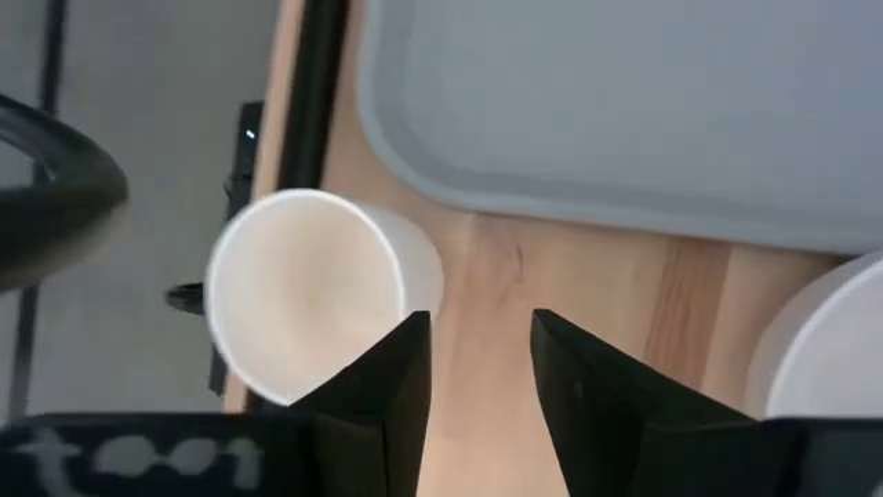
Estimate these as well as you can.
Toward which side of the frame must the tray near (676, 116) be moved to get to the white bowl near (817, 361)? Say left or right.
Right
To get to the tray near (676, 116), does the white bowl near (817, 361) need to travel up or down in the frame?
Up
